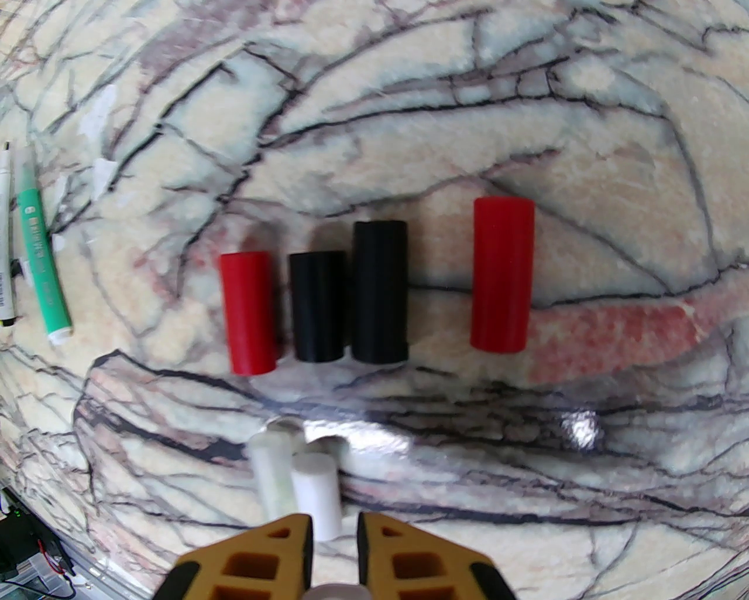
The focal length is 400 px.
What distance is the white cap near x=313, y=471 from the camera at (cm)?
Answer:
11.9 centimeters
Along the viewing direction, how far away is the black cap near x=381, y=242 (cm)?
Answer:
10.1 centimeters
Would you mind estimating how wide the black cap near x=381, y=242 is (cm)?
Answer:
1.4 centimeters
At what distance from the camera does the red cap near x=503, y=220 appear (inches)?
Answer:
3.4 inches
